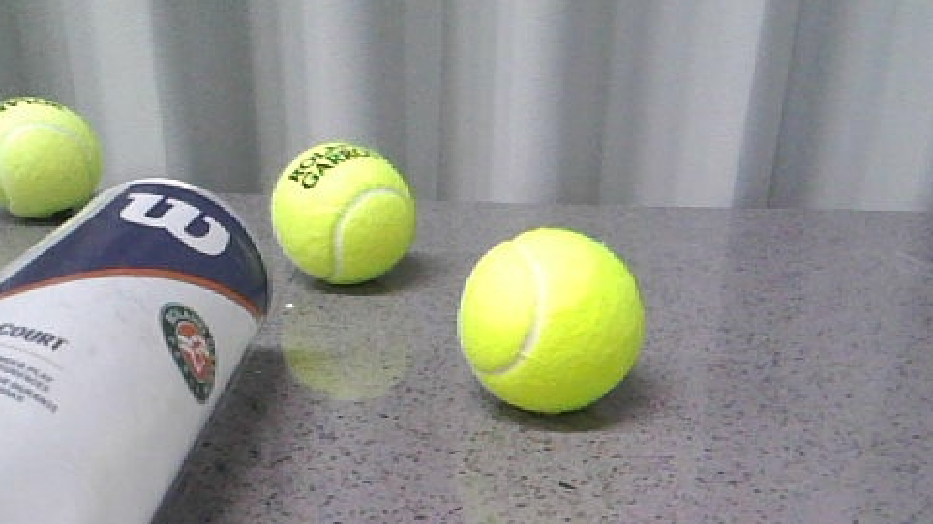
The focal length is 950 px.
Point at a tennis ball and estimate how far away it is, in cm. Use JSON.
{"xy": [343, 205], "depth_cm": 43.5}
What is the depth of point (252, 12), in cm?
59.9
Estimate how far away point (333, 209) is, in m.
0.434
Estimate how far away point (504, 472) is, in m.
0.310
